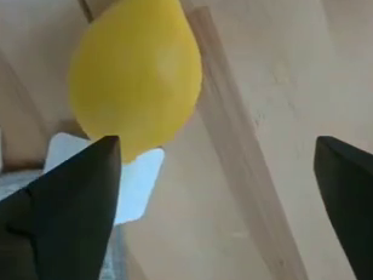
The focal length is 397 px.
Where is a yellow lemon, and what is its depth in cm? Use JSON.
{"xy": [136, 74], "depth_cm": 12.6}
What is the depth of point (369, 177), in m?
0.082
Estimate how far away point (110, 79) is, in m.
0.127
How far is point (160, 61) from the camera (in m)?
0.126
